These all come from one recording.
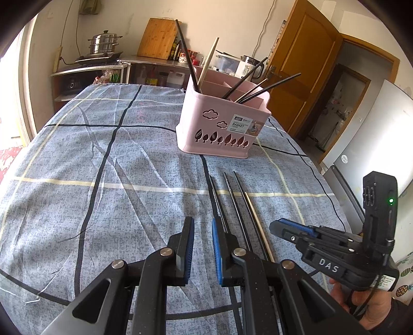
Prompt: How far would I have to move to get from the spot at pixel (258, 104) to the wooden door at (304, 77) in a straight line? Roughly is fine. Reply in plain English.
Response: That's roughly 1.57 m.

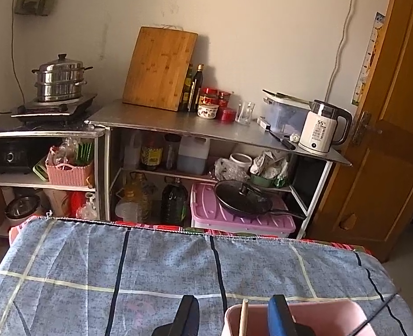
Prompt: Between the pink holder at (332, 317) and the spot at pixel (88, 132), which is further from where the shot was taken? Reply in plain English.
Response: It would be the spot at pixel (88, 132).

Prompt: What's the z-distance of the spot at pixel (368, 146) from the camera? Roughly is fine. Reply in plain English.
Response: I'd estimate 1.28 m.

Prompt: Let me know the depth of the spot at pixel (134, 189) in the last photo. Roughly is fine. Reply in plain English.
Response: I'd say 1.48 m.

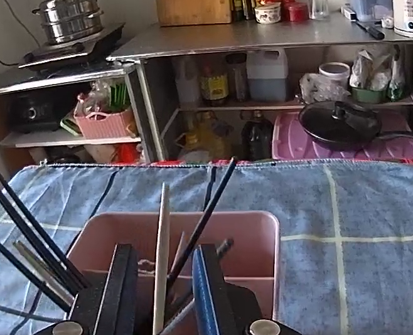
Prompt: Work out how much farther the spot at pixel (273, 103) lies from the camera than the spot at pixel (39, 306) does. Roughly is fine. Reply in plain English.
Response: It's 1.13 m farther away.

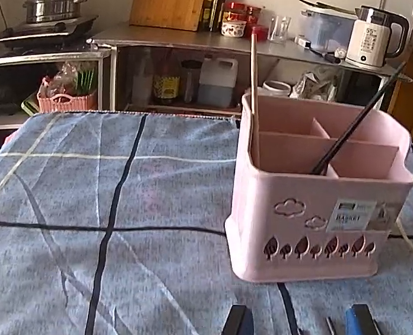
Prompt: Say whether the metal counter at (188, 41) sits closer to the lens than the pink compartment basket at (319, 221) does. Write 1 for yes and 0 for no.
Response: 0

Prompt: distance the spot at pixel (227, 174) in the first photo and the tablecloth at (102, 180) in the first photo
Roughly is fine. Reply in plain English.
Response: 0.19 m

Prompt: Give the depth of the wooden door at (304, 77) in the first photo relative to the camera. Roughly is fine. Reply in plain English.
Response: 1.14 m or so.

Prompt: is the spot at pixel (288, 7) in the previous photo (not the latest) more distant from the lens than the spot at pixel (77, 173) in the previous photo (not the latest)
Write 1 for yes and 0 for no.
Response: 1

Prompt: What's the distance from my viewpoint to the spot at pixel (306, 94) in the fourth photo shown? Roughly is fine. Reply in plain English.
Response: It's about 1.61 m away.

